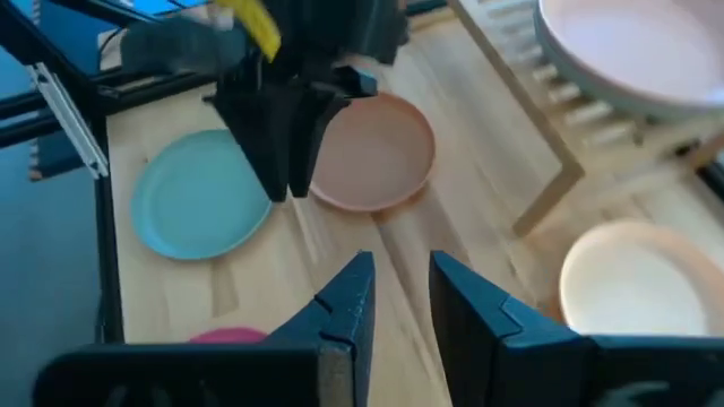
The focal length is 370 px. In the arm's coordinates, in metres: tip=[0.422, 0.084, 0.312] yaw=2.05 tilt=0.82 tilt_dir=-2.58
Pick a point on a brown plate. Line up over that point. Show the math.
Brown plate: pixel (379, 153)
Spot straight below the gripper: (404, 352)
Offset right in the picture: about -0.026 m
Offset up in the picture: about 0.254 m
Picture right, in the arm's axes = (cos(yaw), sin(yaw)) = (cos(2.05), sin(2.05)) = (-0.461, 0.887)
Picture up, in the arm's axes = (-sin(yaw), cos(yaw)) = (-0.887, -0.461)
Move = offset right * picture right + offset up * picture up = -0.026 * (-0.461, 0.887) + 0.254 * (-0.887, -0.461) = (-0.213, -0.140) m
Target = tip + move = (0.422, 0.084) + (-0.213, -0.140) = (0.209, -0.056) m
Distance to move = sqrt((-0.213)^2 + (-0.140)^2) = 0.255 m
Lined up already (within 0.02 m)? 0.255 >= 0.02, so no
